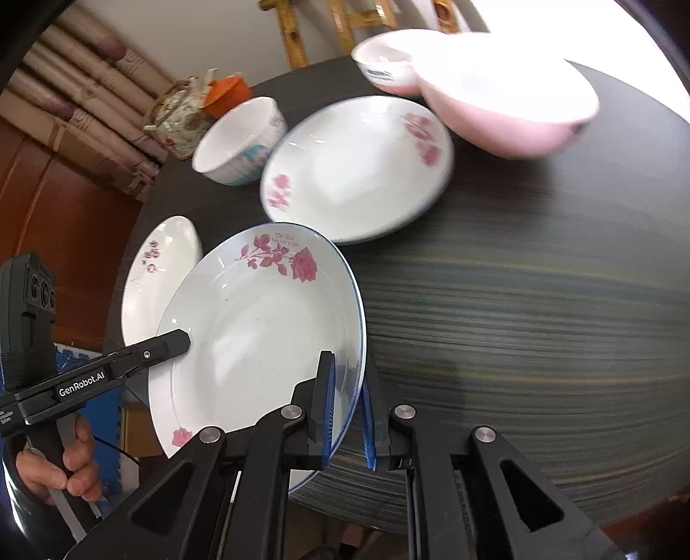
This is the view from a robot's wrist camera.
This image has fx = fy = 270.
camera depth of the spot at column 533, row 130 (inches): 4
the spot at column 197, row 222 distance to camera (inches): 12
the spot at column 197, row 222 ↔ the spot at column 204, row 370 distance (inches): 8
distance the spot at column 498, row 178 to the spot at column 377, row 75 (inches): 6
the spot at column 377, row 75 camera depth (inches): 8
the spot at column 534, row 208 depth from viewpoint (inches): 6
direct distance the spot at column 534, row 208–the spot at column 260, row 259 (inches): 8
